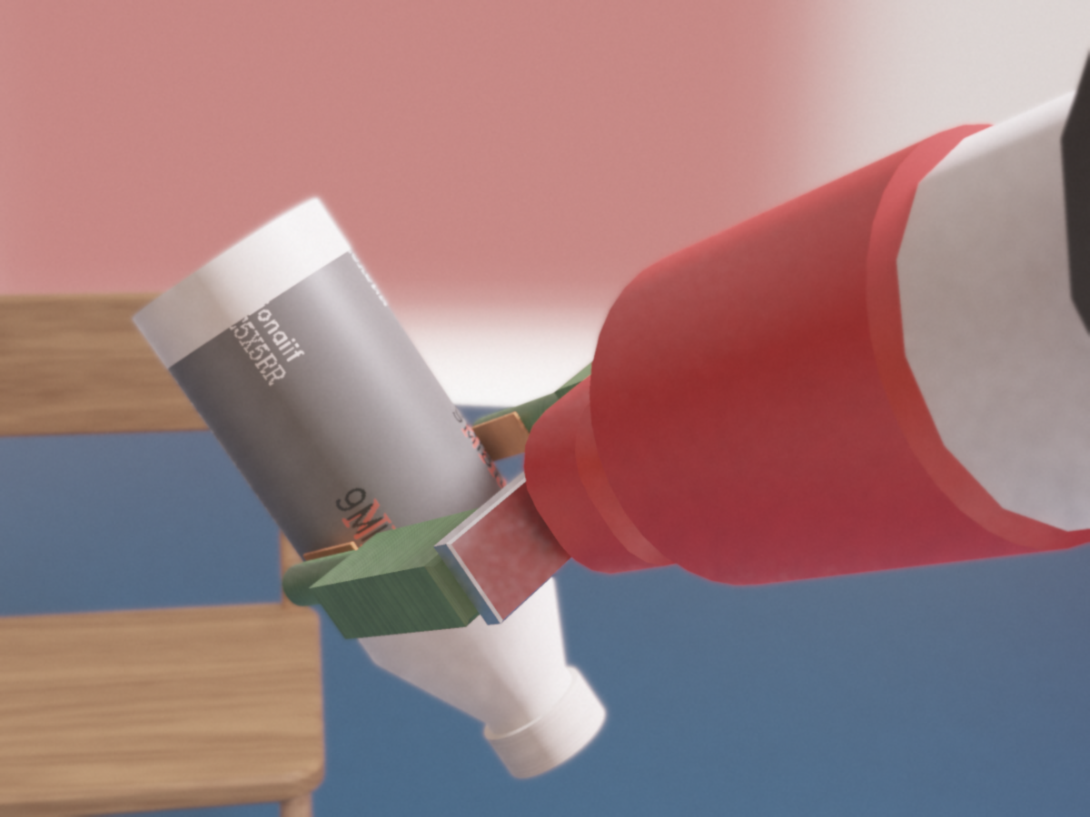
Question: Along the viewing direction, how far away is the spot at pixel x=364, y=426? Tell me briefly.
Answer: 33.4 cm, roughly.

Question: In this picture, how far from the camera is the bottle at pixel x=361, y=457? Tell me briefly.
Answer: Depth: 33.4 cm.

Question: Which sits further from the lens, the spot at pixel x=93, y=400 or the spot at pixel x=574, y=522? Answer in a sentence.
Answer: The spot at pixel x=93, y=400 is the farther one.

